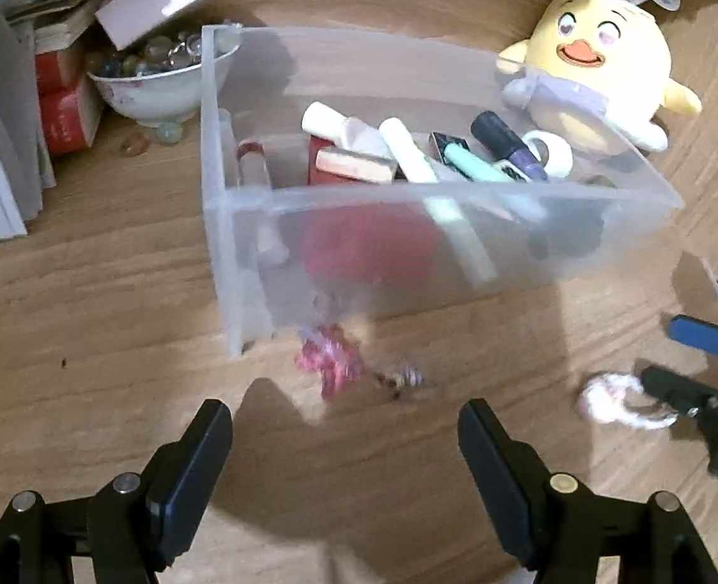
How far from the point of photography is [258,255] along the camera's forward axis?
0.10 meters

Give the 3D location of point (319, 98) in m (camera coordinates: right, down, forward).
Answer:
(-0.024, -0.125, 0.227)

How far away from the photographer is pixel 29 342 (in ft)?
0.41

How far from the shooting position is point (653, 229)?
0.19m

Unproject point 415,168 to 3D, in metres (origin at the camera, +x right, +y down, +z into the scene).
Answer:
(0.030, -0.065, 0.196)

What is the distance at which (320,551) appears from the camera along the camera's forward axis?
10.7 cm

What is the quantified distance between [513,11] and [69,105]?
412 mm

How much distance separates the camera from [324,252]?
0.11 m

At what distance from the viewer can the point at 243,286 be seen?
0.373 ft

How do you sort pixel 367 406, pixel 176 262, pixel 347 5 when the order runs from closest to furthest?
pixel 367 406
pixel 176 262
pixel 347 5

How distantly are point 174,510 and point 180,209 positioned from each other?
0.529 feet

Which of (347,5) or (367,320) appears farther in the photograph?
(347,5)

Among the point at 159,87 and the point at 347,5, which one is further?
the point at 347,5

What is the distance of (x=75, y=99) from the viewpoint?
160mm

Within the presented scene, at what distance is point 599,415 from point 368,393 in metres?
0.12

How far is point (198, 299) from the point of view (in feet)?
0.51

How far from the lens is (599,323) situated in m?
0.20

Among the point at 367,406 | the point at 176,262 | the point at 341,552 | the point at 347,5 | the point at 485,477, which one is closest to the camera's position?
the point at 485,477

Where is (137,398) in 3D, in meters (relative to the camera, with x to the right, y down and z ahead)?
(-0.083, 0.040, 0.125)

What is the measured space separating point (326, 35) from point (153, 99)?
0.11m

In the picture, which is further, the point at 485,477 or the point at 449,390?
the point at 449,390

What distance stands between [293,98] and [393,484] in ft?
0.72

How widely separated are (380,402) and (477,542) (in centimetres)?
6.8
